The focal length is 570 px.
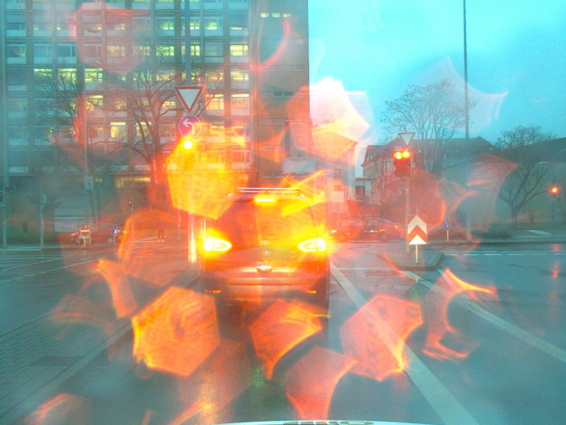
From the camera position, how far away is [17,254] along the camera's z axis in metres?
30.1

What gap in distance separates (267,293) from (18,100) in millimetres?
83016

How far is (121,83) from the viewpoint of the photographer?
1498 cm

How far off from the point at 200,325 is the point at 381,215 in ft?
29.1

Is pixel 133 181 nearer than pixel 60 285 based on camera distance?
Yes

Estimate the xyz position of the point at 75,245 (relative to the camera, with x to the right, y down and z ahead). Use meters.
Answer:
(-11.18, 1.73, 31.20)

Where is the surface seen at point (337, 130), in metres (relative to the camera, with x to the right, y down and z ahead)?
(1.76, -2.54, 18.50)

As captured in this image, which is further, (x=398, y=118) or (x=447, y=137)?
(x=398, y=118)

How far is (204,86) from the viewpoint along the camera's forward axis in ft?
50.5

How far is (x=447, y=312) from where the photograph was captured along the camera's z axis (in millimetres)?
14804

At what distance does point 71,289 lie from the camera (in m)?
31.0

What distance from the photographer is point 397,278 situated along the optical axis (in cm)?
1520

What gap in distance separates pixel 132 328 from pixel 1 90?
83887mm

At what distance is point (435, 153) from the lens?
15.0 m

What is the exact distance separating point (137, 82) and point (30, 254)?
61.7 ft

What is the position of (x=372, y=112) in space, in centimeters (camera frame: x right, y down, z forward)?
(289, -305, 1828)

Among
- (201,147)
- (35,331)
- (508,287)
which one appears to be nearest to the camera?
(35,331)

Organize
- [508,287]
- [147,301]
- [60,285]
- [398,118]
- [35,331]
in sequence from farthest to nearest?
1. [60,285]
2. [398,118]
3. [508,287]
4. [147,301]
5. [35,331]

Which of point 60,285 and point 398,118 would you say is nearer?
point 398,118

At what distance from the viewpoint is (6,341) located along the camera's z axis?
247 inches

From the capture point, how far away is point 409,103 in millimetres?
15027

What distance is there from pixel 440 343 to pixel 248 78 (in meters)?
8.40

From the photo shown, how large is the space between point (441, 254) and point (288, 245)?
8544 millimetres
